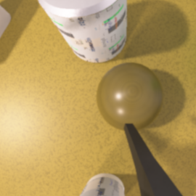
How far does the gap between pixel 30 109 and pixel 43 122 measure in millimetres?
25

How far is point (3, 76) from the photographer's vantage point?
234 mm

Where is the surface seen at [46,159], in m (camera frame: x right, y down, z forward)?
(-0.062, 0.078, 0.211)

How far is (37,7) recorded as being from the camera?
243 mm

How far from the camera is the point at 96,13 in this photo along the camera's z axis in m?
0.115

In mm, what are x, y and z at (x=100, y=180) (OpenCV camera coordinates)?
(5, 85, 175)

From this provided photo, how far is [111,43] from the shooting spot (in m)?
0.172

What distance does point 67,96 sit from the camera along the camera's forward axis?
8.61 inches

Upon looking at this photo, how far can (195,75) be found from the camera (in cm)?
20.3

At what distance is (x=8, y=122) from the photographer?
0.224 meters

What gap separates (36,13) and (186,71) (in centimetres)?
22.8

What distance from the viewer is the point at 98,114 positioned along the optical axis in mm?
212

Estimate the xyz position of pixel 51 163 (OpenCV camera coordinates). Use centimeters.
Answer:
(-5.6, 8.2, 21.0)

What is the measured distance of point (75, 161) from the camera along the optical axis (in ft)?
0.679
